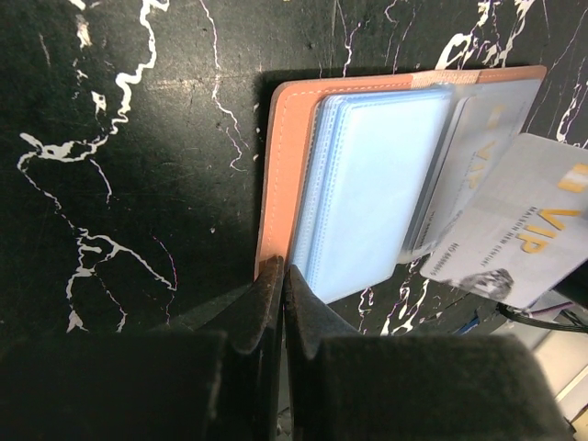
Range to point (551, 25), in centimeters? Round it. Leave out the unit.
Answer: 17
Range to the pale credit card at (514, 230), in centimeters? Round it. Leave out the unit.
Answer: 16
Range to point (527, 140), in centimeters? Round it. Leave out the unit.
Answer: 14
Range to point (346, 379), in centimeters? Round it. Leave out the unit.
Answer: 3
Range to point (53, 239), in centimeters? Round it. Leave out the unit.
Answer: 10
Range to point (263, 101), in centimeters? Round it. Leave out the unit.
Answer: 11
